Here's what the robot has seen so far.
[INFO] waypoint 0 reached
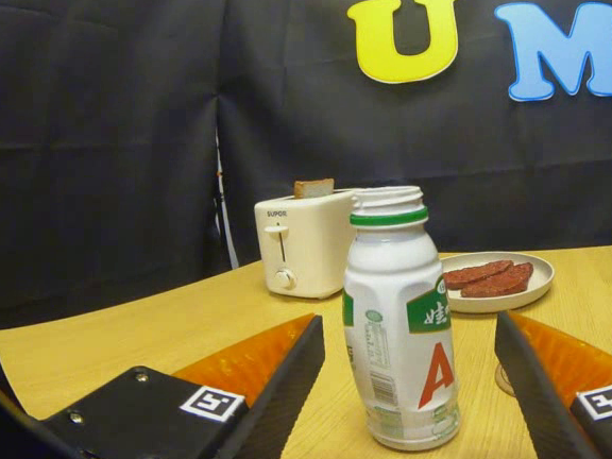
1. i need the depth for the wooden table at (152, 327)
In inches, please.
15.3 in
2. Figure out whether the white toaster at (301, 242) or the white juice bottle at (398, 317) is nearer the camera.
The white juice bottle
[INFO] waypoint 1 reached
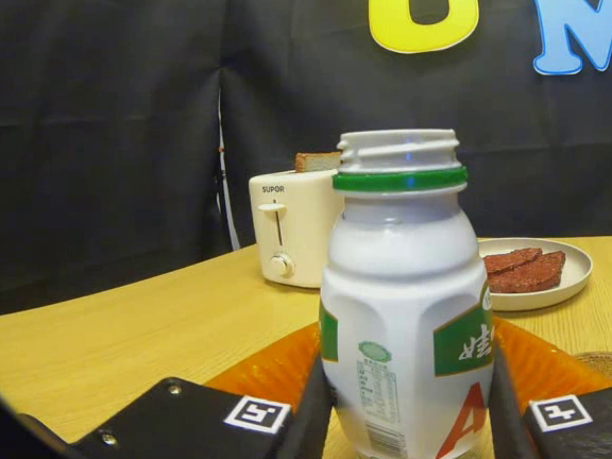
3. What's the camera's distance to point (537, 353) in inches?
3.7 in
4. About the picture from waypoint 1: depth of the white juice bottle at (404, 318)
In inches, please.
3.4 in
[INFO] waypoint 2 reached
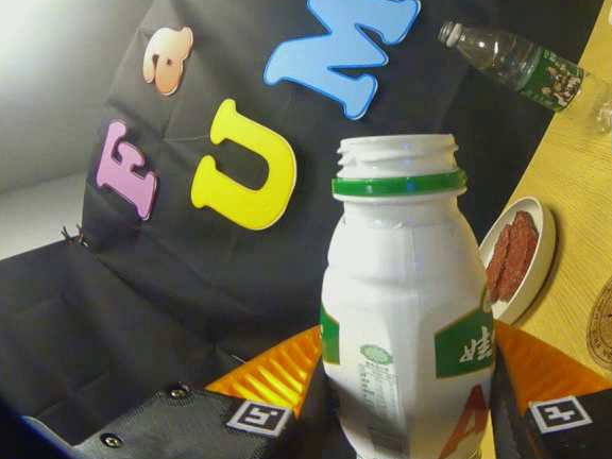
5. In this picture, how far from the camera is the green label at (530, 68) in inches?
9.1 in
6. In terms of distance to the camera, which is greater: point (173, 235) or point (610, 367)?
Point (173, 235)
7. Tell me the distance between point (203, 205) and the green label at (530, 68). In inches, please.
35.2 in
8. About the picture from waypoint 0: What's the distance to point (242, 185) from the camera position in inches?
39.7 in
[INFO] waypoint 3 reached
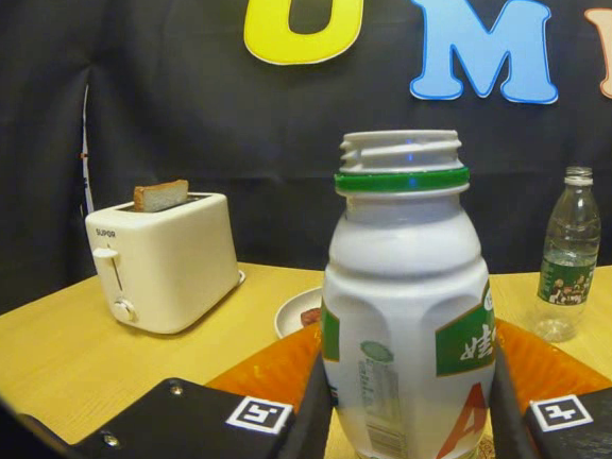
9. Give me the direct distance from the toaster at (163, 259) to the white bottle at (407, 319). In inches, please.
13.2 in
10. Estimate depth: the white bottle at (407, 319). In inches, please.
3.3 in
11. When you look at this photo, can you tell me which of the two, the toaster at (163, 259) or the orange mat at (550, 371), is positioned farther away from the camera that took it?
The toaster
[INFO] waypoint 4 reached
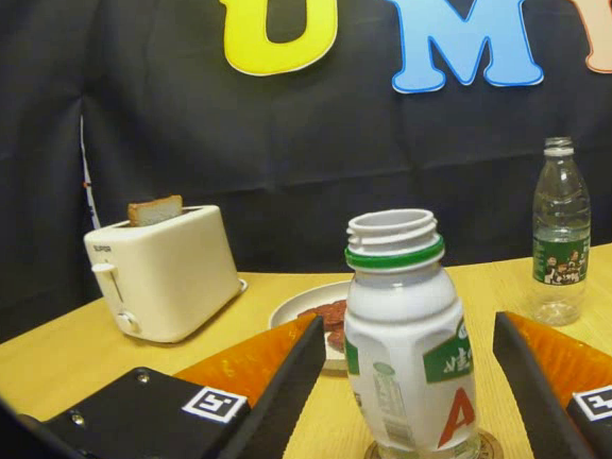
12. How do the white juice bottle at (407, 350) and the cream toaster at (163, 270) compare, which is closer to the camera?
The white juice bottle
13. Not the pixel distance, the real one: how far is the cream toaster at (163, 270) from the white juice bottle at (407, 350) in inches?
13.4 in
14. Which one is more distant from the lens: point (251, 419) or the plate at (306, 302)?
The plate at (306, 302)
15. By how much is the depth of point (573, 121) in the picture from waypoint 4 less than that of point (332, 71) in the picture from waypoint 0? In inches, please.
12.2 in
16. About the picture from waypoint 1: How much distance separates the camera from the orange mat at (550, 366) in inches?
3.3 in
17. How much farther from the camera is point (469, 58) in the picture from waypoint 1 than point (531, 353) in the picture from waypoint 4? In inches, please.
20.3 in
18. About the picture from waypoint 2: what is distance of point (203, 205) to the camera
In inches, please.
38.3 in
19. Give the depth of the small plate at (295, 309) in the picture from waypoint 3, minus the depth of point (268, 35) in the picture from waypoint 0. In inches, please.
-19.7 in
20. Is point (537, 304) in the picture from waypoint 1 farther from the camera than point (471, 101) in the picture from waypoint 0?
No
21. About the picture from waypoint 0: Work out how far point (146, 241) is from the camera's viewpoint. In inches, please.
33.7 in
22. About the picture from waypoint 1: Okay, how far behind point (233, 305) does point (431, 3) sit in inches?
9.2 in
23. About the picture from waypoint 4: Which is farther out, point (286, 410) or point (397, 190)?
Point (397, 190)
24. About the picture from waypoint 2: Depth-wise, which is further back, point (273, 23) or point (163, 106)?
Point (163, 106)
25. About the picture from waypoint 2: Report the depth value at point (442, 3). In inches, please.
22.5 in
